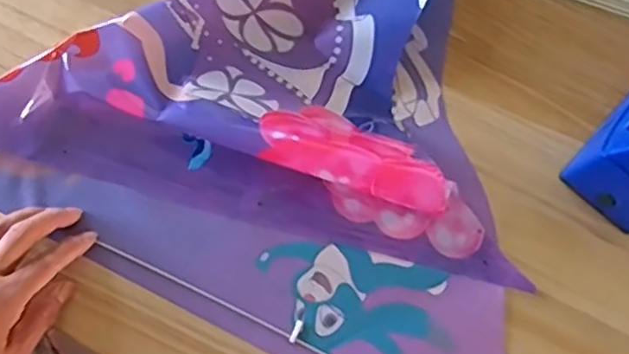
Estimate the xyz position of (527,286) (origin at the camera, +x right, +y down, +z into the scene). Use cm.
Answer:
(16.5, 8.4, 56.5)

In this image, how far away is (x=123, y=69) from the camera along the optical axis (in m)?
0.552

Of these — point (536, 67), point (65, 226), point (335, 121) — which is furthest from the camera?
point (536, 67)

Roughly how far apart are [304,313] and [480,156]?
0.208m

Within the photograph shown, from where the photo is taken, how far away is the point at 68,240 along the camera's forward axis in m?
0.509

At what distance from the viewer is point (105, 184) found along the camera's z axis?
0.542 metres

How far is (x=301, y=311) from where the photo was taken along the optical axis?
540 millimetres

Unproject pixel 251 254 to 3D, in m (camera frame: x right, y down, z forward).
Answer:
(-0.052, 0.063, 0.546)

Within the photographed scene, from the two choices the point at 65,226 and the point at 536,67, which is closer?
the point at 65,226

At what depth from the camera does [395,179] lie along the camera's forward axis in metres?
0.523

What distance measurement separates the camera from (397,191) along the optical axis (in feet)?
1.721

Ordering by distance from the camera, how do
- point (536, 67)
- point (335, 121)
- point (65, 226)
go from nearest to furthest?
point (65, 226), point (335, 121), point (536, 67)

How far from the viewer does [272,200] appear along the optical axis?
55.9 centimetres

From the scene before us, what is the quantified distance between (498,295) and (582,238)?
9.4 centimetres

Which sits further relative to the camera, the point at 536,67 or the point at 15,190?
the point at 536,67

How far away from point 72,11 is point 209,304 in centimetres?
29.7

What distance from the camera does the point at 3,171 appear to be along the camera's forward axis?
0.539 meters

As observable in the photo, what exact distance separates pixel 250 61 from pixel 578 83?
0.294 meters

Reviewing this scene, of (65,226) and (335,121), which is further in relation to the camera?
(335,121)

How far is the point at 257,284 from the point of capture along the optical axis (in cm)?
54.2

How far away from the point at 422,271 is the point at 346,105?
0.499 ft

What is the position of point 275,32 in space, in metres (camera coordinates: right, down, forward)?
(-0.036, -0.130, 0.597)

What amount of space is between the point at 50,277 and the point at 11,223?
0.051 metres
